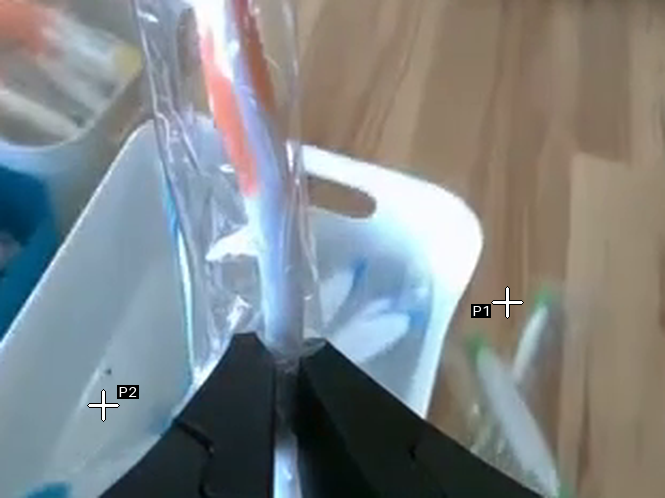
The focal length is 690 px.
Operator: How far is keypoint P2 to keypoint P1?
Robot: The distance from keypoint P2 to keypoint P1 is 194 millimetres.
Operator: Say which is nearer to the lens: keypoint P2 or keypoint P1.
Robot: The nearer to the camera, of keypoint P2 and keypoint P1, is keypoint P2.
